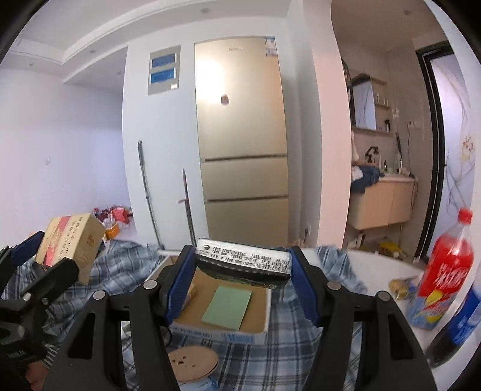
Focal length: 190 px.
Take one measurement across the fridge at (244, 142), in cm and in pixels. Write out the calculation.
True span ≈ 51.8 cm
Opposite edges: (199, 145), (286, 140)
Span in pixels = sqrt((286 - 199)^2 + (145 - 140)^2) = 87 px
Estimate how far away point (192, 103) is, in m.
1.445
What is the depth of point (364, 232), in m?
1.665
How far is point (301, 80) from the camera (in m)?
1.244
